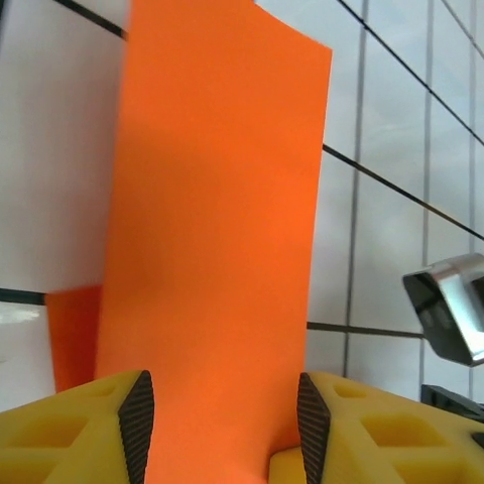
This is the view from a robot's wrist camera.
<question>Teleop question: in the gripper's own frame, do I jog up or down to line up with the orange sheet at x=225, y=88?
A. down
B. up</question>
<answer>B. up</answer>
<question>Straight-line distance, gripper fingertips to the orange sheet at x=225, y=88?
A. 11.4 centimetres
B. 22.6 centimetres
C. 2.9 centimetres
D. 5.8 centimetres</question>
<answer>A. 11.4 centimetres</answer>
